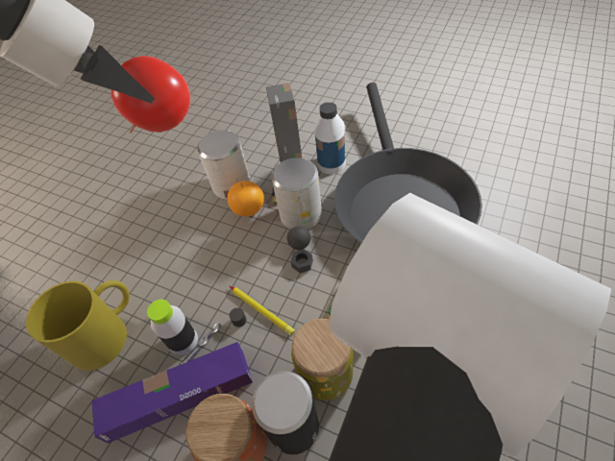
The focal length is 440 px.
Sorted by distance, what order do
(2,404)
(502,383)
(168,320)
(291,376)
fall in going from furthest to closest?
(2,404)
(168,320)
(291,376)
(502,383)

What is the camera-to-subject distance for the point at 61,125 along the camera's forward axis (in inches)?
39.42

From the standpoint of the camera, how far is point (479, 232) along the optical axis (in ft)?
0.73

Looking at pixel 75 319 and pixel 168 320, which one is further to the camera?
pixel 75 319

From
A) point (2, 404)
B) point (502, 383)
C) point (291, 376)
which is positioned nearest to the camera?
point (502, 383)

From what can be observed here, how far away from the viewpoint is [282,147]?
2.391 feet

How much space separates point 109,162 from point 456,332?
88.0 centimetres

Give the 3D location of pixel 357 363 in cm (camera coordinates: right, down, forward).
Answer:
(7.1, 18.6, 61.0)

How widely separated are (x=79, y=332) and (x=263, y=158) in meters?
0.46

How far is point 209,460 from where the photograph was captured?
461 mm

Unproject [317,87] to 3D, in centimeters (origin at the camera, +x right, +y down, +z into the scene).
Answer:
(2.3, -32.8, 100.2)

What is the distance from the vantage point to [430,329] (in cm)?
20.2

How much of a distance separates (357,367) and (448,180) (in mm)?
373

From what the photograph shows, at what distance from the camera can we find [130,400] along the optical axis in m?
0.57

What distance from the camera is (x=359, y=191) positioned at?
2.610ft

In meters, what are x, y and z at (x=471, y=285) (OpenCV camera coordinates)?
(0.075, 0.025, 0.199)

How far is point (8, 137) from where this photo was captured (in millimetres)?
990

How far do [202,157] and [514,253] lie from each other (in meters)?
0.61

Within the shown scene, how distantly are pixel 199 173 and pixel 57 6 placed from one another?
0.49 metres

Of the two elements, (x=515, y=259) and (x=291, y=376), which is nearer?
(x=515, y=259)

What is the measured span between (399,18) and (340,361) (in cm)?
98.1

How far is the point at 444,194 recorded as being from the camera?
774mm
